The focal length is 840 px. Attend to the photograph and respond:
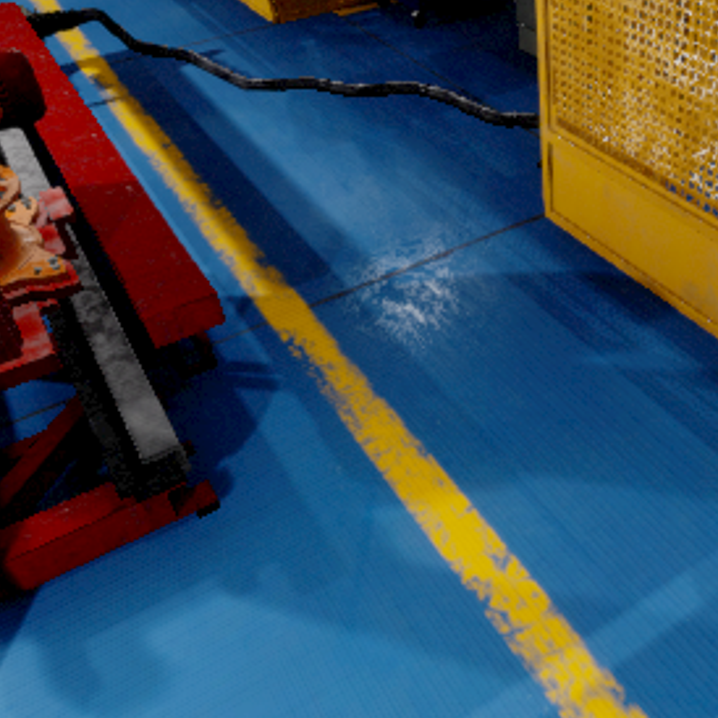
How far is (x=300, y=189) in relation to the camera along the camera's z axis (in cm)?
509

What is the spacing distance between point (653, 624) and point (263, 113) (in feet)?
15.0

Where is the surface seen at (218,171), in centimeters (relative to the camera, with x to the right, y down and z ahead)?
(-79, -115, 541)

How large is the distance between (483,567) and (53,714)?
53.1 inches

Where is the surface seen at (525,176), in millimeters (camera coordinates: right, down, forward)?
(999, -1070, 4814)

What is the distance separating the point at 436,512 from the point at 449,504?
2.3 inches

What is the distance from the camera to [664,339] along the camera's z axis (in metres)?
3.52

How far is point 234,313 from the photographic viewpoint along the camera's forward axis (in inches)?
166

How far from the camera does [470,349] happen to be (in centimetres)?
370

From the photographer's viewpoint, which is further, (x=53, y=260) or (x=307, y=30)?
(x=307, y=30)

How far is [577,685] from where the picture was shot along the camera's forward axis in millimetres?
2427

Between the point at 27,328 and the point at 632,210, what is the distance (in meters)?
2.60

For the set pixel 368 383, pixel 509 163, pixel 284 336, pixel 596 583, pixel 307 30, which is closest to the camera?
pixel 596 583

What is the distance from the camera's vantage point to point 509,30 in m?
6.70

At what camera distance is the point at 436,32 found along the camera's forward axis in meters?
6.85

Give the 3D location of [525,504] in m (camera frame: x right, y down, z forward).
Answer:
(0.62, 0.53, 2.98)

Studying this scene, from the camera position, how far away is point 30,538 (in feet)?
9.93

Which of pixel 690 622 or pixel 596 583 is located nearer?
pixel 690 622

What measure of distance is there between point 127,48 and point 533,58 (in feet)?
11.1

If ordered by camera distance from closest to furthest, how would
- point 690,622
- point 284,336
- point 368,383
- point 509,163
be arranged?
point 690,622
point 368,383
point 284,336
point 509,163

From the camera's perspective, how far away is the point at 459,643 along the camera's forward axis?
8.61 feet

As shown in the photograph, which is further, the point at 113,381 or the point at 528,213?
the point at 528,213

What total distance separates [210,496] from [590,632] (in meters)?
1.45
